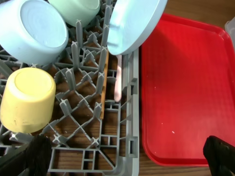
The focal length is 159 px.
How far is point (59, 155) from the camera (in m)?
0.280
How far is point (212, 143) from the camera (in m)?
0.087
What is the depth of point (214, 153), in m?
0.085
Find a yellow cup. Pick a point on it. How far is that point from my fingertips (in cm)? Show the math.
Where the fingertips would meet: pixel (127, 144), depth ≈ 9.5 cm
Yellow cup: pixel (27, 99), depth ≈ 19.6 cm
Forward = object depth - fingertip depth = 19.6 - 9.5 = 10.1 cm
Right of the fingertips ≈ -12.5 cm
Down from the fingertips ≈ -2.0 cm
Straight-line distance = √(forward² + right² + down²) = √(10.1² + (-12.5)² + (-2.0)²) = 16.2 cm
